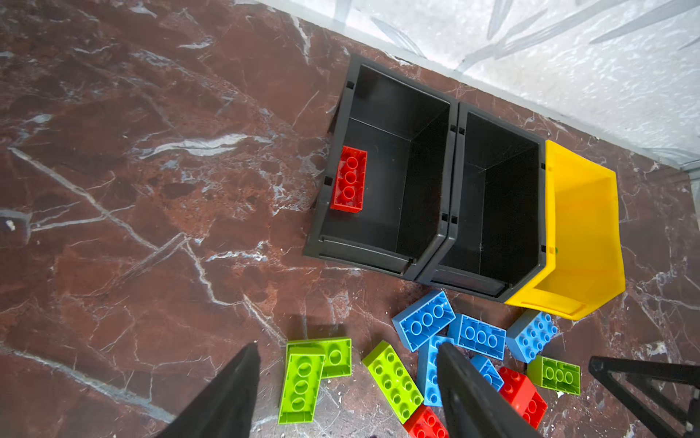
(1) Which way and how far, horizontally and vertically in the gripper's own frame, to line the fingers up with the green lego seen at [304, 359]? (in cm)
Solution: 3.9 centimeters to the left and 11.9 centimeters down.
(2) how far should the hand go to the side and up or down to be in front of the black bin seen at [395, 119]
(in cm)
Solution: 5.6 centimeters to the right and 5.3 centimeters up.
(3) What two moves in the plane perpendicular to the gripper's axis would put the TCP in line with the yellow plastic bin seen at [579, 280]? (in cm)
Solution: 30.8 centimeters to the right and 12.9 centimeters down.
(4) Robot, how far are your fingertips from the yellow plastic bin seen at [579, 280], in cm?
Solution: 38.6 centimeters.
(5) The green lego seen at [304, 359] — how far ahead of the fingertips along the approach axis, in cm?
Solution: 8.1 centimeters.
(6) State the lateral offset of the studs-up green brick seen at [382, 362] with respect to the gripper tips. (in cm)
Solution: 3.5 centimeters to the right.
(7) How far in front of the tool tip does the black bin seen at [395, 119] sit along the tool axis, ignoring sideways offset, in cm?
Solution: 25.1 centimeters.
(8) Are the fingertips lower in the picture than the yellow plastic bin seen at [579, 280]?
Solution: Yes.
